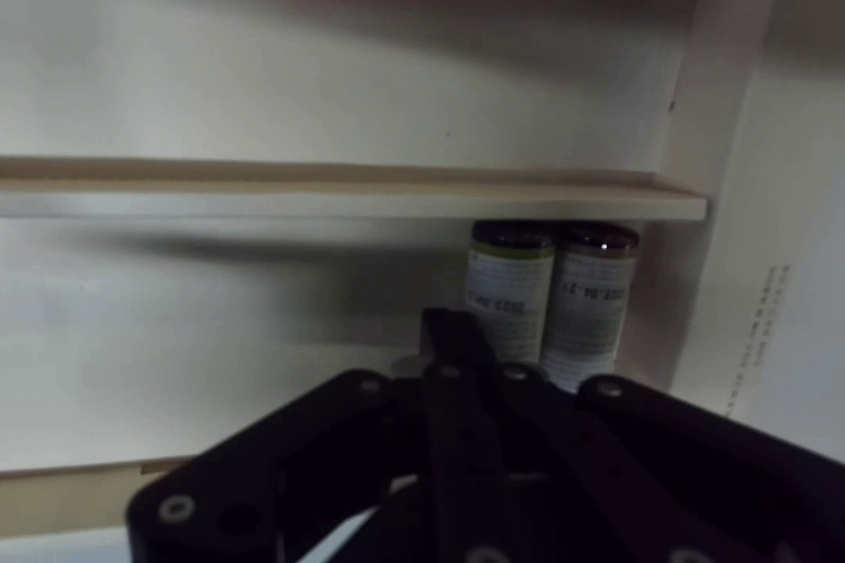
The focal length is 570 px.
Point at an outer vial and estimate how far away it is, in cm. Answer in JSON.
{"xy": [512, 251], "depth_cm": 15.5}
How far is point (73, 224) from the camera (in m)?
0.15
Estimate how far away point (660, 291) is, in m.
0.18
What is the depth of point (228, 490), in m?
0.09
